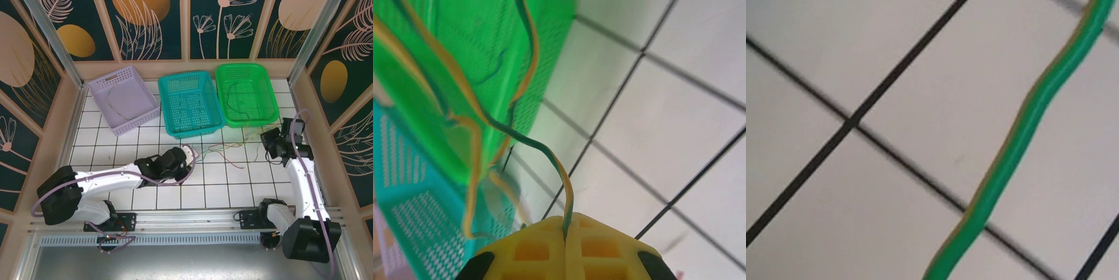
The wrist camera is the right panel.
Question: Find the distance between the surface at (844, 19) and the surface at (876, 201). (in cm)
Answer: Approx. 7.6 centimeters

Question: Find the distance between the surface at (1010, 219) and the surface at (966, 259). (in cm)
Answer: Approx. 2.2 centimeters

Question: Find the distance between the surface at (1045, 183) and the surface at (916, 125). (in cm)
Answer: Approx. 5.3 centimeters

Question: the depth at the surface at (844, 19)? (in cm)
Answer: Approx. 21.6 centimeters

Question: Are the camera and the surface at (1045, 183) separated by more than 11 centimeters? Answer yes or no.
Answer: Yes

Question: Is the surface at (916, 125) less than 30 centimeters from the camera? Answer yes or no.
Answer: Yes

